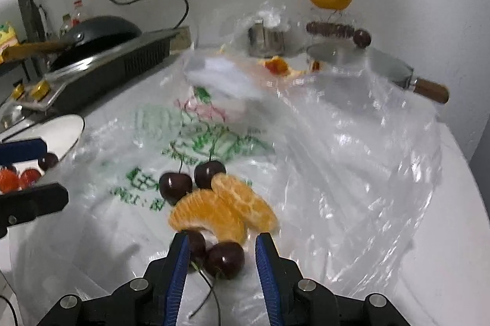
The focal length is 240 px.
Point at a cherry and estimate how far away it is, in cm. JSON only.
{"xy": [206, 170], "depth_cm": 20.1}
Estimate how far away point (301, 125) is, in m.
0.18
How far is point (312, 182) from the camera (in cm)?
17.4
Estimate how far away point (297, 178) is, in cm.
18.4
